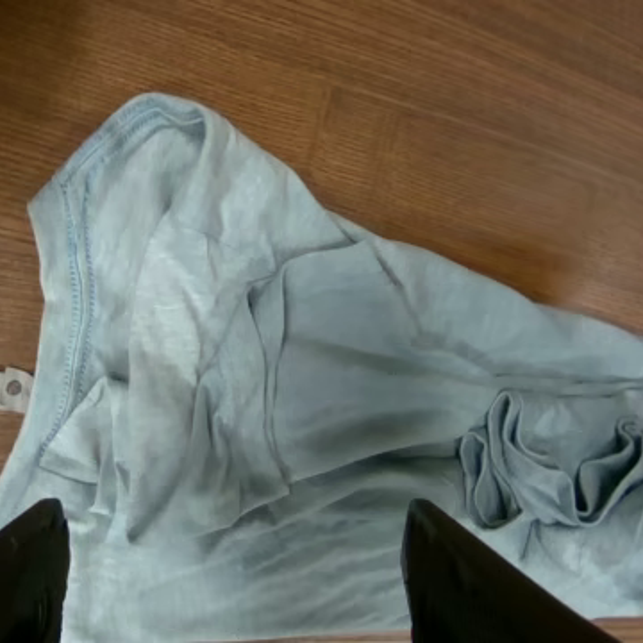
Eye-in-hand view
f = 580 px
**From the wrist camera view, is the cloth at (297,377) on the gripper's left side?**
No.

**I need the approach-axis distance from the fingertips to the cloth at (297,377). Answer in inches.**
The cloth at (297,377): 6.6 inches.

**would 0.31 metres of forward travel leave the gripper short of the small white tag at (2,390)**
No.

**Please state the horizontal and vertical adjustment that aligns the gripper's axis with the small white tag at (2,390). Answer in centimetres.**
It's 9.8 centimetres to the left and 5.8 centimetres down in the gripper's frame.

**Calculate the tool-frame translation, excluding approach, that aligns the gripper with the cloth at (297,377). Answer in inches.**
The in-plane displacement from the gripper axis to the cloth at (297,377) amounts to 1.1 inches to the right and 2.9 inches down.

